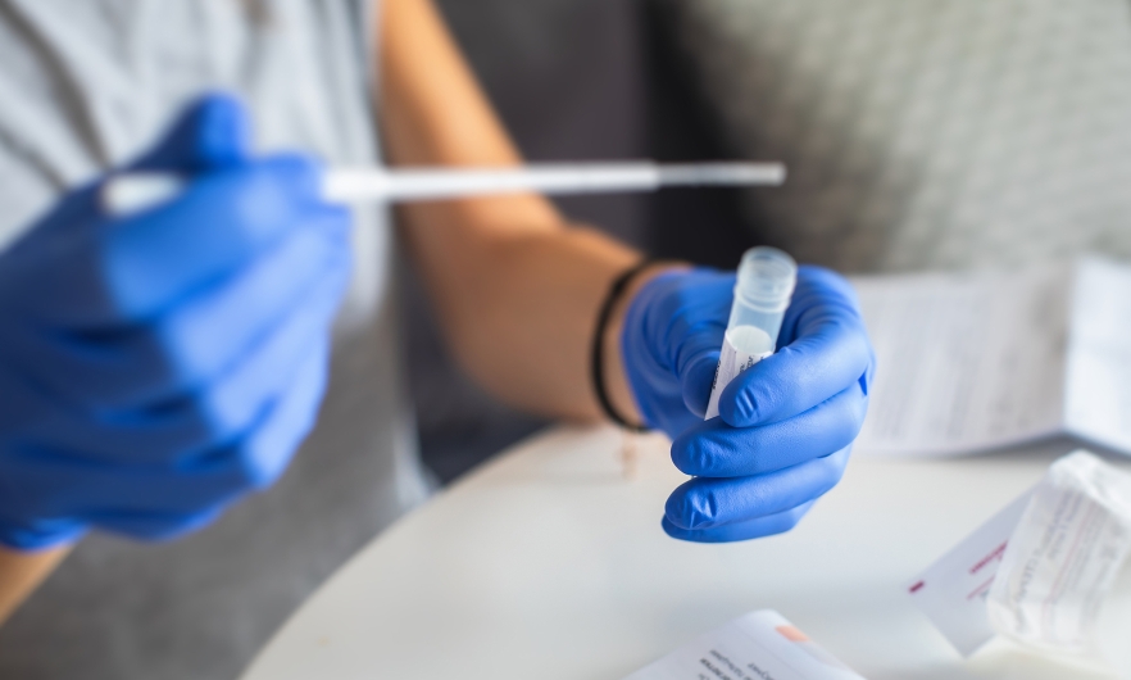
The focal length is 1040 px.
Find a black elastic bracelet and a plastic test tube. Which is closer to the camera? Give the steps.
Black elastic bracelet: at (602, 345), depth: about 40.6 cm
Plastic test tube: at (754, 314), depth: about 29.2 cm
Compare the depths: 29.2 < 40.6
Closer: plastic test tube
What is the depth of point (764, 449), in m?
0.28
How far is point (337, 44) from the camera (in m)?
0.48
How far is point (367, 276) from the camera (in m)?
0.51
